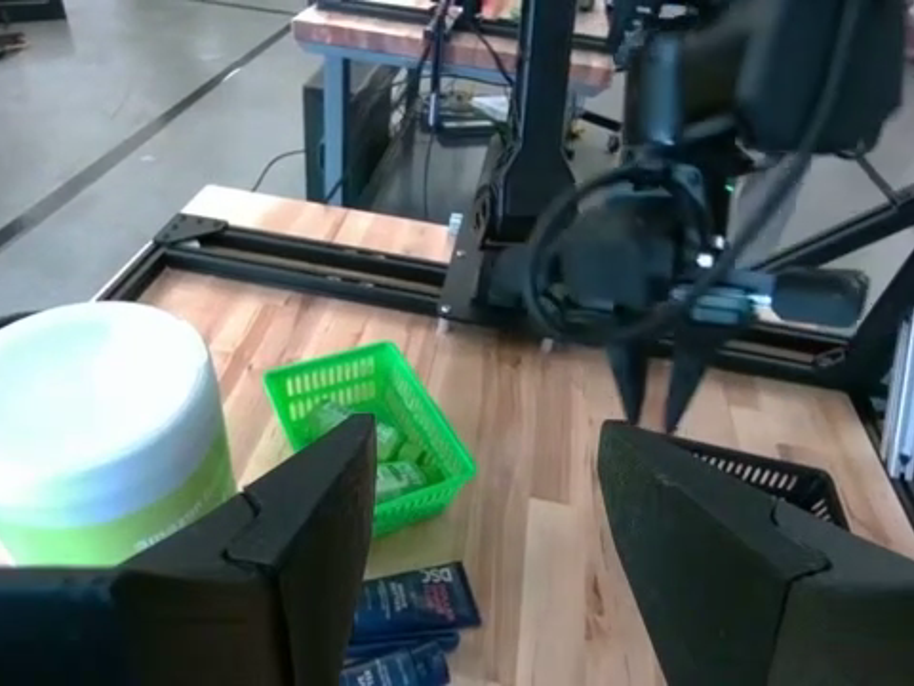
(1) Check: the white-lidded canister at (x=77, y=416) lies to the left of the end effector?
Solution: yes
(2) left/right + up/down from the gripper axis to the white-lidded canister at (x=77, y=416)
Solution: left 15.0cm and down 5.1cm
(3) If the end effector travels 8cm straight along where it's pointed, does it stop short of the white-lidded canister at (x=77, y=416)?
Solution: yes
